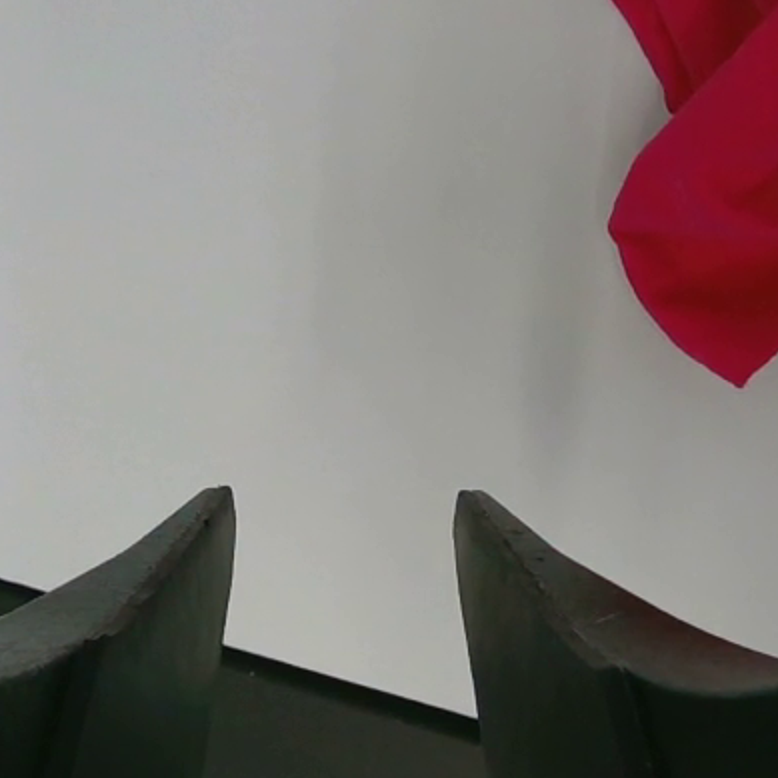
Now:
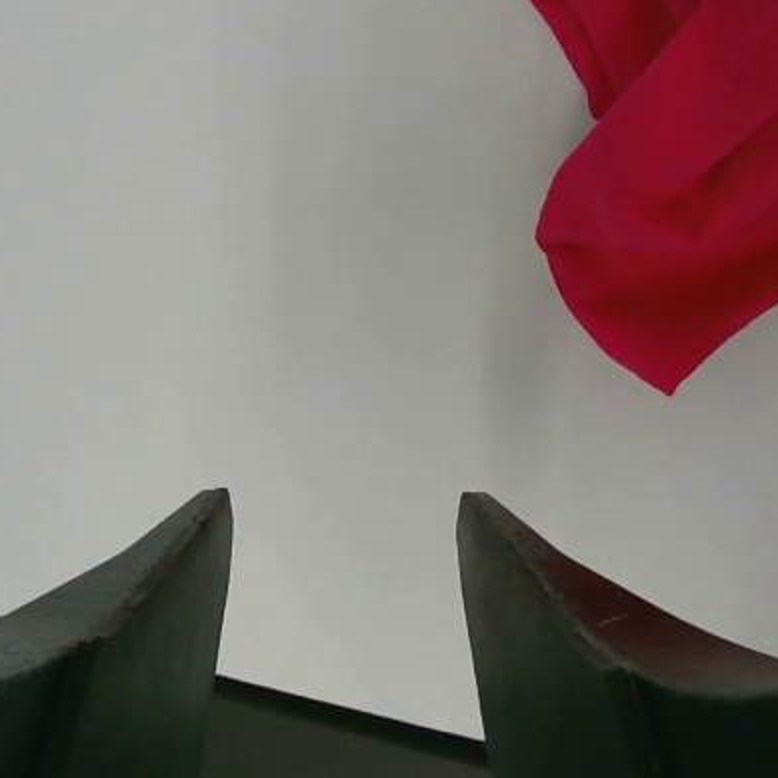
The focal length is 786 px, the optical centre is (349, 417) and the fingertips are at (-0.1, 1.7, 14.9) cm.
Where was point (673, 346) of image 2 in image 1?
[745, 339]
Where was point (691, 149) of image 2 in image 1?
[774, 135]
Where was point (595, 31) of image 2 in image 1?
[674, 25]
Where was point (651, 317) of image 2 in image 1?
[723, 308]
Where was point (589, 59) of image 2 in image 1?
[666, 53]
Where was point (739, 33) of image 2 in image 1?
out of view
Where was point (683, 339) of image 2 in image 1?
[755, 331]
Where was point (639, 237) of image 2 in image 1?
[717, 223]
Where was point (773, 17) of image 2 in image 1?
out of view
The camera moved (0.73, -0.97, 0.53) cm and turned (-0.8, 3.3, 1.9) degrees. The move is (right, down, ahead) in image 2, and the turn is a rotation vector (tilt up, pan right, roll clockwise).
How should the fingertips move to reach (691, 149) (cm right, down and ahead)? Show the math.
Match in image 1: (774, 135)
Lens distortion: small
Corrected for the turn = (774, 135) rotated by (0.8, -3.3, -1.9) degrees = (710, 118)
Shift in y = 118 - 149 = -31 px
Pixels from centre = 118 - 417 = -299 px
Depth = (focal length · move down - pixels from centre · move ahead) / shift = (786 · (-0.97) - (-299) · 0.53) / (-31) = (-762.42 - (-158.47)) / (-31) = -603.95 / (-31) = 19.5 cm
Right of the camera = (x - centre x) · depth / focal length = (691 - 349) · 19.5 / 786 = 8.5 cm
Down from the camera = (y - centre y) · depth / focal length = (149 - 417) · 19.5 / 786 = -6.6 cm
From the fingertips = (right, down, depth) - fingertips = (8.5, -6.6, 19.5) - (-0.1, 1.7, 14.9) = (8.6, -8.3, 4.6) cm
Would closing now pinch that exact spot? no
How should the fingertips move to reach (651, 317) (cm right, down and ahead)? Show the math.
Match in image 1: (723, 308)
Lens distortion: small
Corrected for the turn = (723, 308) rotated by (0.8, -3.3, -1.9) degrees = (666, 288)
Shift in y = 288 - 317 = -29 px
Pixels from centre = 288 - 417 = -129 px
Depth = (focal length · move down - pixels from centre · move ahead) / shift = (786 · (-0.97) - (-129) · 0.53) / (-29) = (-762.42 - (-68.37)) / (-29) = -694.05 / (-29) = 23.9 cm
Right of the camera = (x - centre x) · depth / focal length = (651 - 349) · 23.9 / 786 = 9.2 cm
Down from the camera = (y - centre y) · depth / focal length = (317 - 417) · 23.9 / 786 = -3.0 cm
From the fingertips = (right, down, depth) - fingertips = (9.2, -3.0, 23.9) - (-0.1, 1.7, 14.9) = (9.3, -4.7, 9.0) cm
Would closing now pinch that exact spot? no
